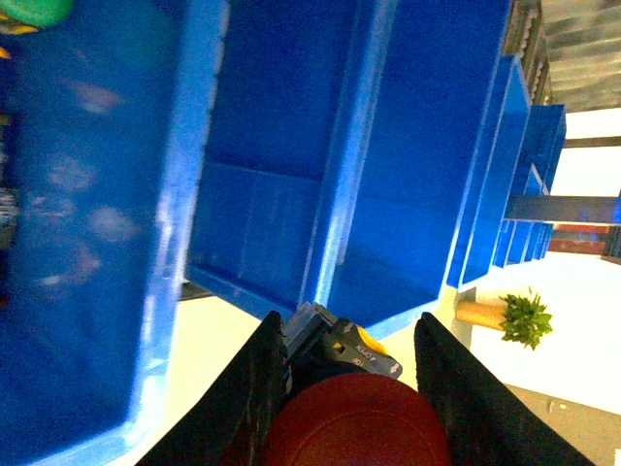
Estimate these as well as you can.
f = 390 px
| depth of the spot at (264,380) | 2.8 in |
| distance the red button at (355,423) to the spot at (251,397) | 0.7 in |
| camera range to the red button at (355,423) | 2.6 in |
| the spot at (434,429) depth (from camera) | 2.7 in |
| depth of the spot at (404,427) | 2.6 in |
